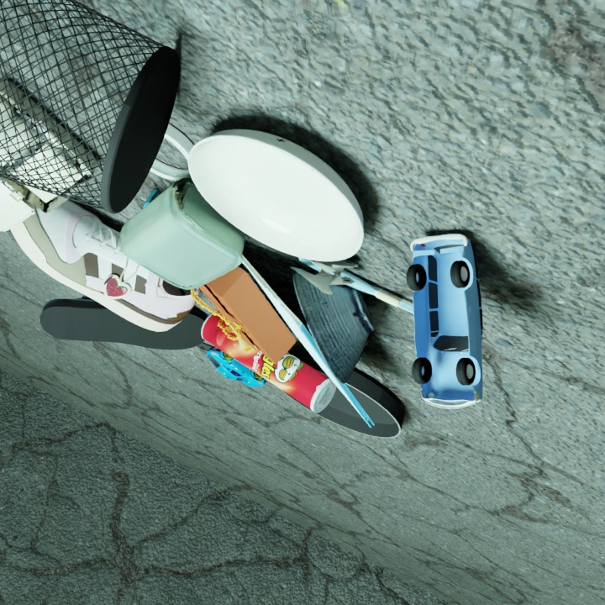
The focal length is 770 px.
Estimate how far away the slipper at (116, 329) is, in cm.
123.6
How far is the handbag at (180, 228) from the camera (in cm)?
84.5
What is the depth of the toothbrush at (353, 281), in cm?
83.6
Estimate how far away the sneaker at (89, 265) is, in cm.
105.1
